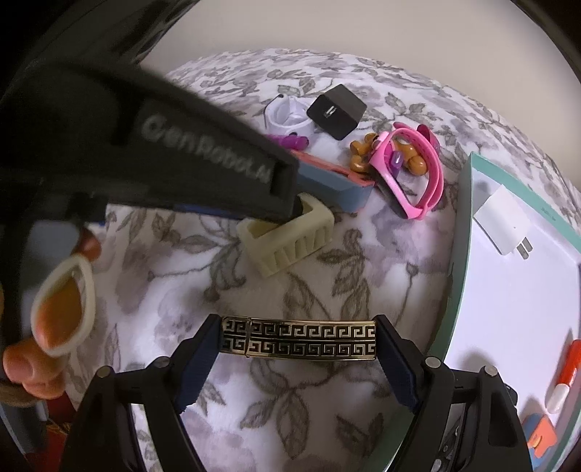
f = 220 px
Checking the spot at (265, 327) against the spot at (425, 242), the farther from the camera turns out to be the spot at (425, 242).
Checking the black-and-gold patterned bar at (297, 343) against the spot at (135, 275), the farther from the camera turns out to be the spot at (135, 275).
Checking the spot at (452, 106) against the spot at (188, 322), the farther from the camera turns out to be the spot at (452, 106).
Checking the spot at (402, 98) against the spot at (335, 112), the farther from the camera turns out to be the spot at (402, 98).
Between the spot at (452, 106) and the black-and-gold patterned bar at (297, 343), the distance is 35.3 cm.
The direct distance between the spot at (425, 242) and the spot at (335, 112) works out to 12.9 cm.
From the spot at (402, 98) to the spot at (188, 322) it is 33.7 cm.
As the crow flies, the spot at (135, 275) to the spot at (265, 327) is 12.9 cm.
